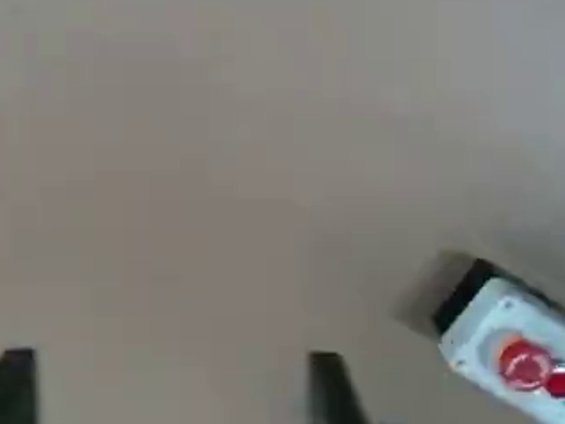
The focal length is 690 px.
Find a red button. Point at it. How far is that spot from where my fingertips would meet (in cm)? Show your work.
Where the fingertips would meet: at (175, 378), depth: about 15.6 cm
Red button: at (523, 362), depth: about 49.0 cm
Forward = object depth - fingertip depth = 49.0 - 15.6 = 33.4 cm
Right of the fingertips: about 23.0 cm
Down from the fingertips: about 9.8 cm
Straight-line distance = sqrt(forward^2 + right^2 + down^2) = sqrt(33.4^2 + 23.0^2 + 9.8^2) = 41.7 cm
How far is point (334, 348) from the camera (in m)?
0.591
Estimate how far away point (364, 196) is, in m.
0.553
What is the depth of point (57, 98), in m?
0.551
